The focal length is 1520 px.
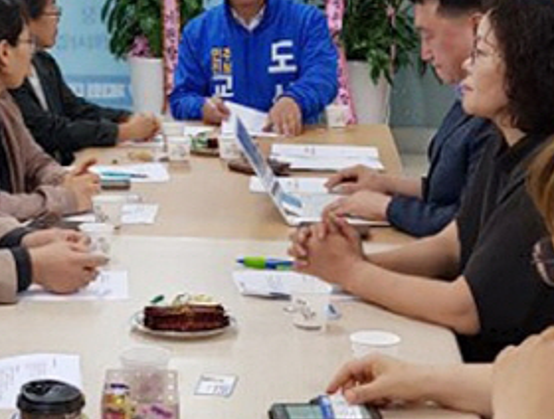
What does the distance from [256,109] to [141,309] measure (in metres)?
3.10

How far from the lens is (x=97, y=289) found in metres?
3.06

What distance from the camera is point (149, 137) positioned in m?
5.32

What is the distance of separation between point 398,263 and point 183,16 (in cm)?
516

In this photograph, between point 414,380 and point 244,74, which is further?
point 244,74

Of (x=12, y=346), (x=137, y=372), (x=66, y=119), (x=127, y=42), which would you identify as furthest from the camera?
(x=127, y=42)

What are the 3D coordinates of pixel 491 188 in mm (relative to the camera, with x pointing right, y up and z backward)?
(432, 42, -3097)

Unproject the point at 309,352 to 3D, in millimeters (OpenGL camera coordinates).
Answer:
(56, -246, -2608)

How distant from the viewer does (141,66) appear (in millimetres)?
8473

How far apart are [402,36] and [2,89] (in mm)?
4483

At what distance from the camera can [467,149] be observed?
379 cm

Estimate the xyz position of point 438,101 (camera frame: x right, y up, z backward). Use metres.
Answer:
(0.92, 0.62, -8.75)

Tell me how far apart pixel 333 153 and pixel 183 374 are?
256 cm

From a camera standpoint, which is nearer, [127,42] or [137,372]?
[137,372]

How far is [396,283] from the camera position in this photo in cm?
290

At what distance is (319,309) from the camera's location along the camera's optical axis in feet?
9.17

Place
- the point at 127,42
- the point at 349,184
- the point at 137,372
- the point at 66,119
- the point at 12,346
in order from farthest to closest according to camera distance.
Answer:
the point at 127,42
the point at 66,119
the point at 349,184
the point at 12,346
the point at 137,372

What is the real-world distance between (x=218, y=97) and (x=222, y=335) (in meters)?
3.28

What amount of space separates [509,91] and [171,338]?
0.79 m

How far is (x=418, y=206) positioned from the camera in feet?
12.6

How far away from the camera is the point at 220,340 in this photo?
8.78 feet

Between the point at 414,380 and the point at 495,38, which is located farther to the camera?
the point at 495,38

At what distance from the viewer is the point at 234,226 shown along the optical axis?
3.80m
